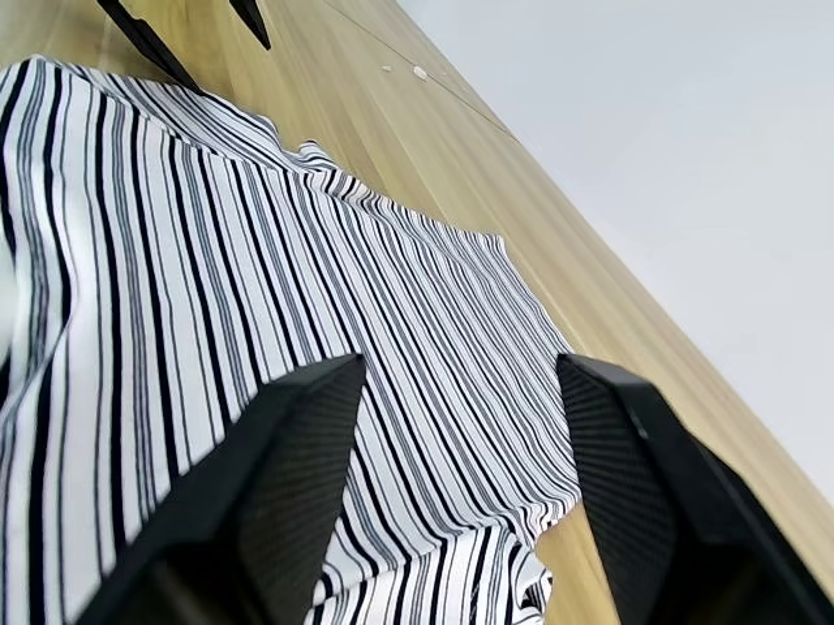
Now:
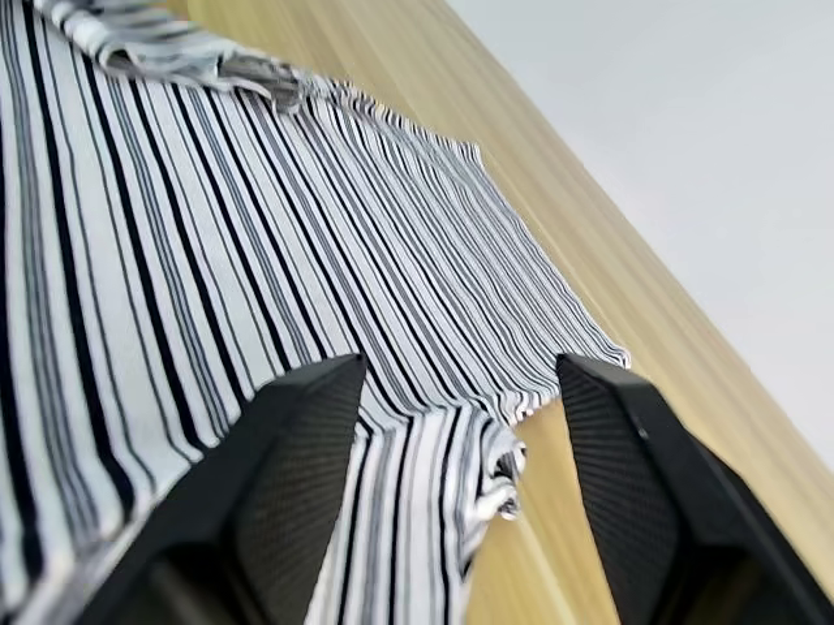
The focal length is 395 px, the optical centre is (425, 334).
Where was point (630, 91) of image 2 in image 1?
[636, 176]
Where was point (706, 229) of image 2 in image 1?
[721, 305]
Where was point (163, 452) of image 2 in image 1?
hidden
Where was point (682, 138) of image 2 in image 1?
[689, 219]
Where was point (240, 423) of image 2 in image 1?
on the gripper
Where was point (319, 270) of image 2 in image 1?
hidden
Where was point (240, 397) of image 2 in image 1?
hidden
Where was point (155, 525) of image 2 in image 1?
on the gripper
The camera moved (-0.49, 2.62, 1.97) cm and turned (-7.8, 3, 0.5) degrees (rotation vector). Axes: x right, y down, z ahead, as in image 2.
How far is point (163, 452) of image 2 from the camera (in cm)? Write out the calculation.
Same point in image 1: hidden, so can't triangulate
Depth by eye ~ 13.6 cm
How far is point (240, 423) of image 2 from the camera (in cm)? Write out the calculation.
Same point in image 1: it moves with the camera, so can't triangulate
Depth by eye ~ 6.5 cm
